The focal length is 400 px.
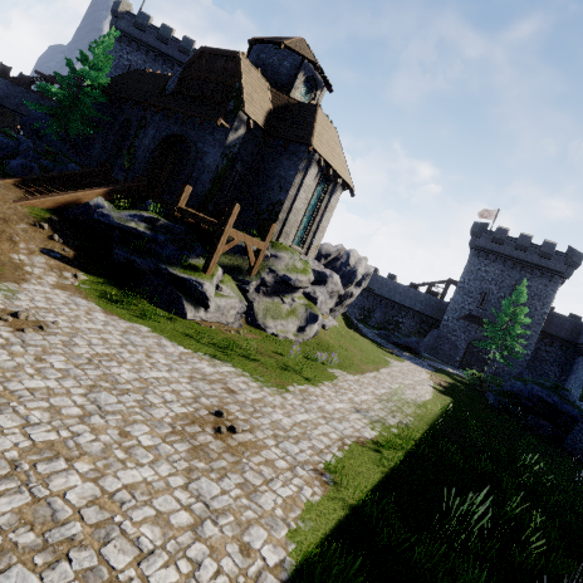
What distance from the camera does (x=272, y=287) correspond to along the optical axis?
20.1 m

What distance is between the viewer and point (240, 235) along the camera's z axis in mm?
17643

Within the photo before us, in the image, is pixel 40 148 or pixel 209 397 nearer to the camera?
pixel 209 397

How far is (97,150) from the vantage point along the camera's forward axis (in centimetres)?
3033

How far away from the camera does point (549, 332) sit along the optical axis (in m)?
44.7

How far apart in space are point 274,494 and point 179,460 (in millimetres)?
1722

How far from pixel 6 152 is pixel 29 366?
20.1 meters

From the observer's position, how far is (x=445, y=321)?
47.8 m

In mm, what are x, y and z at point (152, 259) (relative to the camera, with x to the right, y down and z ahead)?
(-5477, -1338, 16276)

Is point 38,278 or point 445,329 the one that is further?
point 445,329

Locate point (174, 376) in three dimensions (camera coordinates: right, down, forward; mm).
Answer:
(-2860, 2045, 10246)

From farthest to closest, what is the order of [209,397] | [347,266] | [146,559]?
[347,266], [209,397], [146,559]

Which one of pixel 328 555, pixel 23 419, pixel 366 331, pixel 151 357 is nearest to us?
pixel 328 555

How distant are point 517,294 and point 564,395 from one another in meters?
12.8

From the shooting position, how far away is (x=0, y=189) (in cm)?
1639

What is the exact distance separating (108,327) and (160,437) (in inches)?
213

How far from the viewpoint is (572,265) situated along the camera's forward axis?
1644 inches

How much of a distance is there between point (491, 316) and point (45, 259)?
1753 inches

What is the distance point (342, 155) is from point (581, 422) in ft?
72.6

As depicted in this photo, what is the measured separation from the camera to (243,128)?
2134cm

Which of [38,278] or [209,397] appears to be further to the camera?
[38,278]

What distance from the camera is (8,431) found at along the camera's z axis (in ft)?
19.9

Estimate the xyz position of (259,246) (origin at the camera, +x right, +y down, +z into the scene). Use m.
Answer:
(-1.47, -2.18, 19.10)
